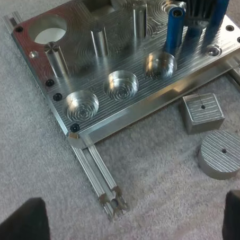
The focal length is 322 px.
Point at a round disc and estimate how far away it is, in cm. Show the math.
Pixel: (222, 154)
Endpoints: (210, 176), (232, 134)
Size in pixels = sqrt((232 - 210)**2 + (176 - 134)**2) = 47 px
Real size ~ 5.1 cm
Depth = focal length * real size / size in pixels = 322 * 5.1 / 47 = 34.9 cm
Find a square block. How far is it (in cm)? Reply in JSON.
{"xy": [202, 112], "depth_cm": 36.1}
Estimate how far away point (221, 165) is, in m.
0.335
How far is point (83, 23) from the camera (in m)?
0.396
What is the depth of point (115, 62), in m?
0.367
